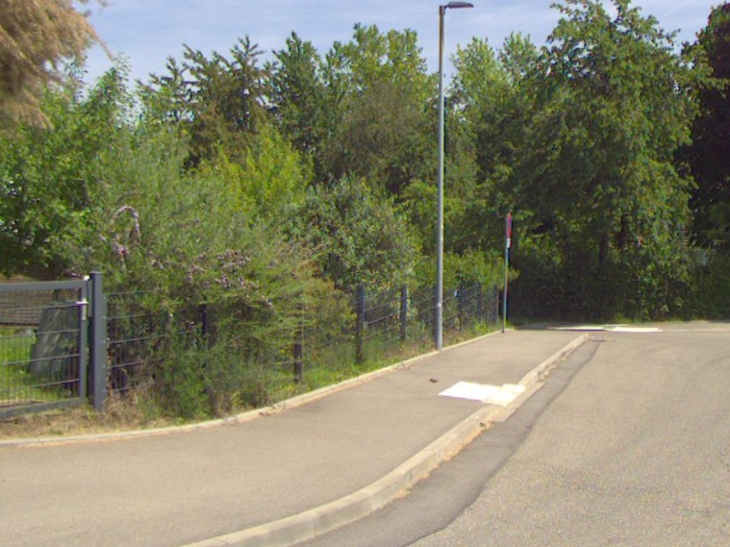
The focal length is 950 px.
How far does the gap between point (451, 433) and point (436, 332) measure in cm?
857

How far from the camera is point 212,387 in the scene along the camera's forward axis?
9.18 m

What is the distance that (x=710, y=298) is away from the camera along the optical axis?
110ft

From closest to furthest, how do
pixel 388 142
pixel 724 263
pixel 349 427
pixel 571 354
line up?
pixel 349 427 → pixel 571 354 → pixel 724 263 → pixel 388 142

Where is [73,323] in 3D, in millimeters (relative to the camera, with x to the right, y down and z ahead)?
(-2802, 462, 9221)

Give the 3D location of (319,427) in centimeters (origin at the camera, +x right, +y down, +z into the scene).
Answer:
(-39, 131, 839)

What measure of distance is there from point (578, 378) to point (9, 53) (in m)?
9.23

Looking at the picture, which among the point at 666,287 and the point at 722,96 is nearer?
the point at 666,287

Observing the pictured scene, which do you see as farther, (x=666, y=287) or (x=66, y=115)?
(x=666, y=287)

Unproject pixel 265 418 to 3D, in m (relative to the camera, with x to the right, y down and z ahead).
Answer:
(-0.92, 1.30, 8.85)

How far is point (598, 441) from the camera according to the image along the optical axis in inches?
341

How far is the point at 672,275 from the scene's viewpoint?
3365cm

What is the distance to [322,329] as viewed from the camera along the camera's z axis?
14947mm

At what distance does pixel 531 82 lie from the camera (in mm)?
35784

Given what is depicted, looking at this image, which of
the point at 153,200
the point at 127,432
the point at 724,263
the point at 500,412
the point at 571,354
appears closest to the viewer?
the point at 127,432

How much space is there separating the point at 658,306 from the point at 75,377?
1139 inches

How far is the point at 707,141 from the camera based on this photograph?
4102 centimetres

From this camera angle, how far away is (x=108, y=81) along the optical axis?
1419 centimetres

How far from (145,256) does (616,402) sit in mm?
5858

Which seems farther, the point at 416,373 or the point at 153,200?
the point at 416,373

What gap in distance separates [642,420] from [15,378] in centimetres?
630

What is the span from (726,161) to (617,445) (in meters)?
40.2

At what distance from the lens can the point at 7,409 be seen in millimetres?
7437
